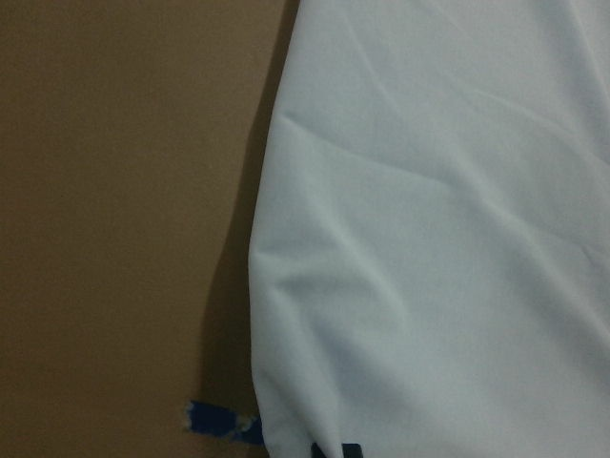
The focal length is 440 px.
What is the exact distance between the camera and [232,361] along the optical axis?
161mm

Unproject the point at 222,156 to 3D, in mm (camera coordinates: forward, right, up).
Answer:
(164, -31, 28)

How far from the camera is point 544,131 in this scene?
241 mm

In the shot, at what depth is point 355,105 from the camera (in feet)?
0.622

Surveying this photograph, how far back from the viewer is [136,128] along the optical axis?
152 mm

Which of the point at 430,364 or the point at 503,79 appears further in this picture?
the point at 503,79

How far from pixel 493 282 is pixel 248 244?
0.416ft

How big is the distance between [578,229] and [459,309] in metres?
0.098

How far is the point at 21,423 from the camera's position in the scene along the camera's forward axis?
0.133 meters

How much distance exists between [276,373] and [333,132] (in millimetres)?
98

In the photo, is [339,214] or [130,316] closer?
[130,316]

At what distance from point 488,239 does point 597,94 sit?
12.8 centimetres

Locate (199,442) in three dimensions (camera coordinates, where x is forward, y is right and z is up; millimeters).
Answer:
(155, -37, -73)

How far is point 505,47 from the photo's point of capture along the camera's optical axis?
0.759 ft

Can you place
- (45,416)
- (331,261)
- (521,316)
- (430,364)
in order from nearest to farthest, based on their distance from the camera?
(45,416) → (331,261) → (430,364) → (521,316)

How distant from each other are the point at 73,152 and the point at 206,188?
0.044 metres

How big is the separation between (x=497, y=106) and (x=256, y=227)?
145 mm

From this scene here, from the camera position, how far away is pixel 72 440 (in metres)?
0.138

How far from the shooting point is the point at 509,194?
0.227 m

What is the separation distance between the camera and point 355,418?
7.02 inches

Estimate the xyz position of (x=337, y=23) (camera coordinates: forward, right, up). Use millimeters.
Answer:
(188, 14, 88)

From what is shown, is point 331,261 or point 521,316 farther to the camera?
point 521,316

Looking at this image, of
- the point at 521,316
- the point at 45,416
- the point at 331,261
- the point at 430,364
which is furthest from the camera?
the point at 521,316
